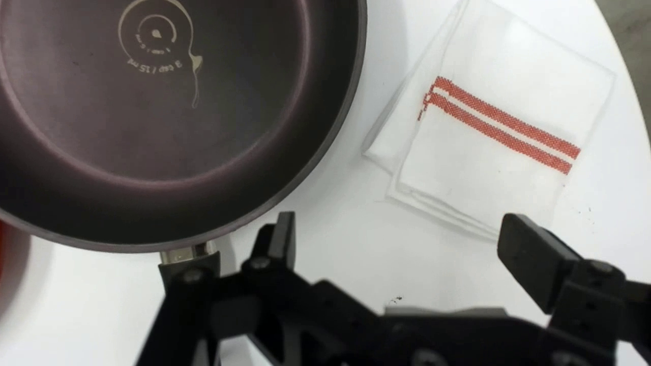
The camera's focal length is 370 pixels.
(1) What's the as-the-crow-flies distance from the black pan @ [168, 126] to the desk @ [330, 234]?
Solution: Roughly 6.4 inches.
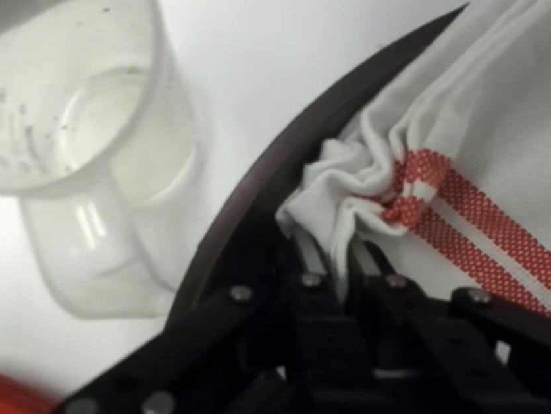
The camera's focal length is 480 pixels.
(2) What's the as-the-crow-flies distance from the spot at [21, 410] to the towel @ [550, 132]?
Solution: Roughly 8.6 inches.
